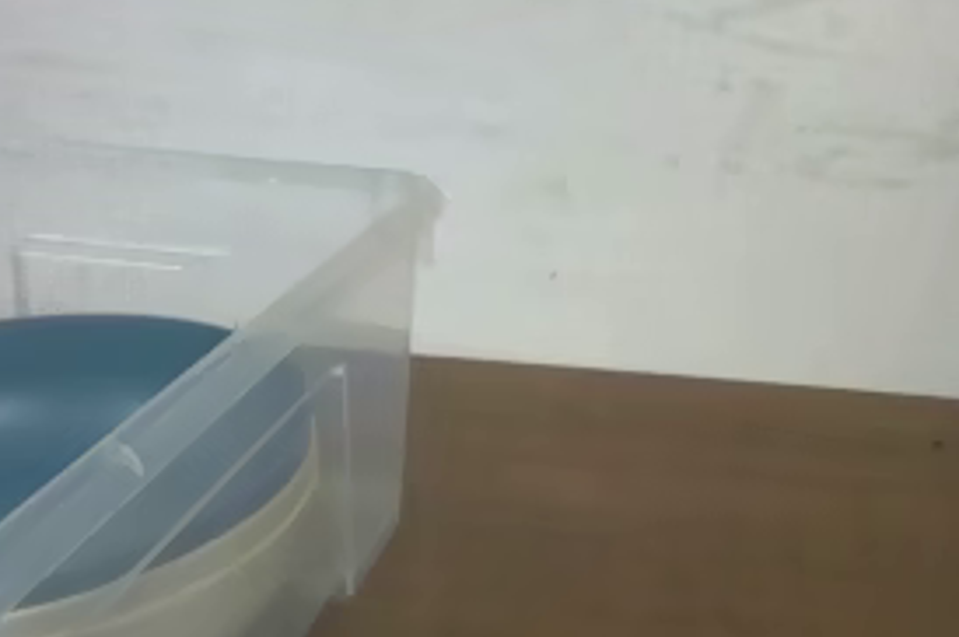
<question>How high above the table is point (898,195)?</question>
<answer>Its height is 10.8cm.</answer>
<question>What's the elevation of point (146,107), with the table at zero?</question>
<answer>Its height is 12.5cm.</answer>
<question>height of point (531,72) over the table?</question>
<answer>Its height is 15.4cm.</answer>
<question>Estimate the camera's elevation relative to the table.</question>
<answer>It's 24.8cm up.</answer>
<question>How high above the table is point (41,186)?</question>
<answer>It's 12.2cm up.</answer>
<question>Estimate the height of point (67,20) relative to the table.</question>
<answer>Its height is 16.5cm.</answer>
